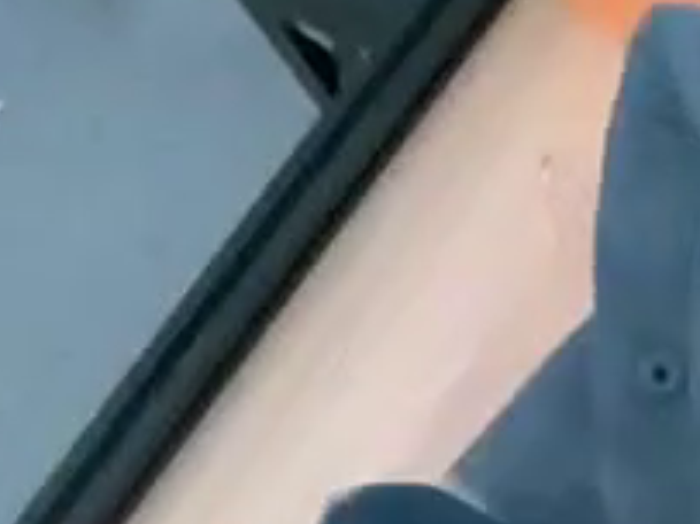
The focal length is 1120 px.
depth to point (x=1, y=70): 155 cm
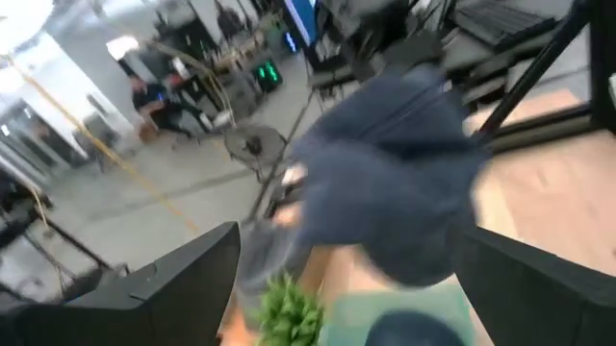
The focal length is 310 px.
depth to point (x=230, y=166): 361 cm
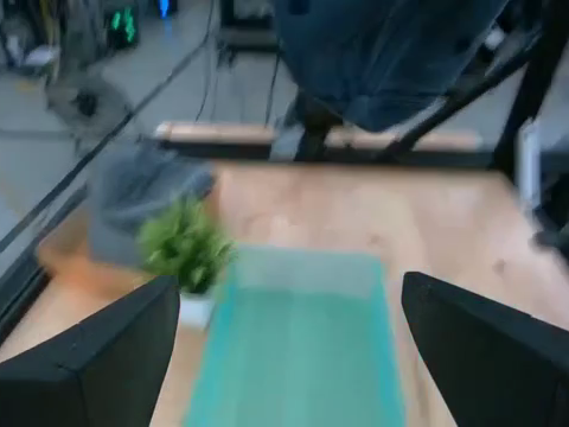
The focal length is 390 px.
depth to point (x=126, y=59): 437 cm
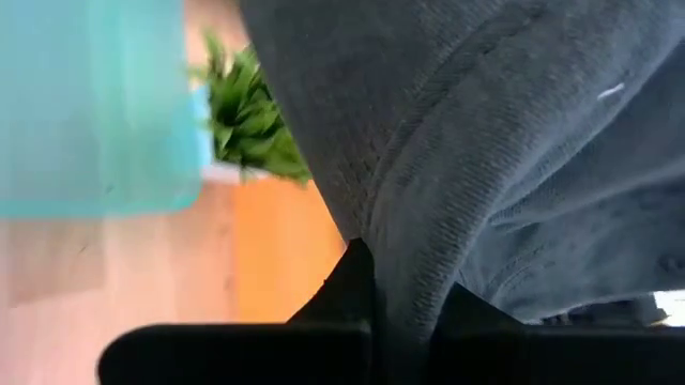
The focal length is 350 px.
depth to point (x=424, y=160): 8 cm
